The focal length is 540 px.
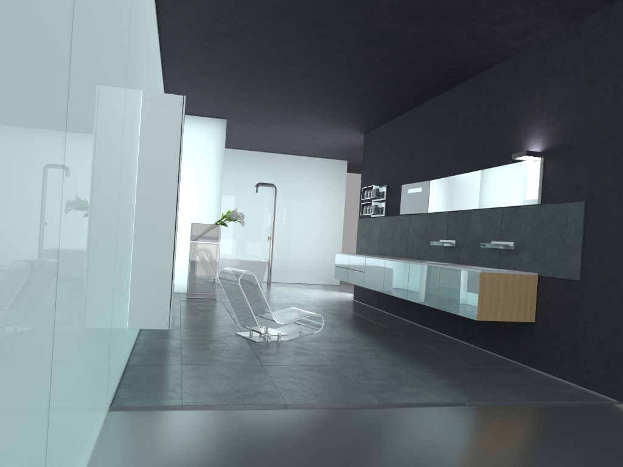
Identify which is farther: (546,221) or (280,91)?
(280,91)

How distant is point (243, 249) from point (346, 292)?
3387 mm

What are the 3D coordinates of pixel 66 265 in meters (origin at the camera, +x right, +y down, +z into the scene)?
(-0.93, 0.08, 2.05)

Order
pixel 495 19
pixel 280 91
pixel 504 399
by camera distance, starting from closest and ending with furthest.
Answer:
pixel 504 399, pixel 495 19, pixel 280 91

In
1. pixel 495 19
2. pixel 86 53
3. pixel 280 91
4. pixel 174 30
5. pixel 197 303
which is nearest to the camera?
pixel 86 53

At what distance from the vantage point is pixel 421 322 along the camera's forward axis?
8900mm

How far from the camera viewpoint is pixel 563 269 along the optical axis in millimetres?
5682

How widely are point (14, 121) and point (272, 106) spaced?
9189 millimetres

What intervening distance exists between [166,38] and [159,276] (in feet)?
11.8

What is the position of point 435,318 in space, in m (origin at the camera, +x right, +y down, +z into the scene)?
(1.94, 1.14, 8.44)

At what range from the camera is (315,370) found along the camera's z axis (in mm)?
5353

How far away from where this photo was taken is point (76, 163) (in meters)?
2.12

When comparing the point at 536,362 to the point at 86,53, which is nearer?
the point at 86,53

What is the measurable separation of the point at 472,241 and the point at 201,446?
206 inches

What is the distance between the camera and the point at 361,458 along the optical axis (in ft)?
10.8

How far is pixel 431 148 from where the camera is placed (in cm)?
895

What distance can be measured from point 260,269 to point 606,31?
1050 centimetres

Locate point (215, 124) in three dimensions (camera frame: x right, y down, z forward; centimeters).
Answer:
(-205, -257, 1152)

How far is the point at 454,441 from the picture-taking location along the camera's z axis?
368 centimetres

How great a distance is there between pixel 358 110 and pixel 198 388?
7.03m

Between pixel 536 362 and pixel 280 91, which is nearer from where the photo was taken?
pixel 536 362

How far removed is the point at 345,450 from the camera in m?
3.39

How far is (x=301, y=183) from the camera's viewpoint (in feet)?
52.2
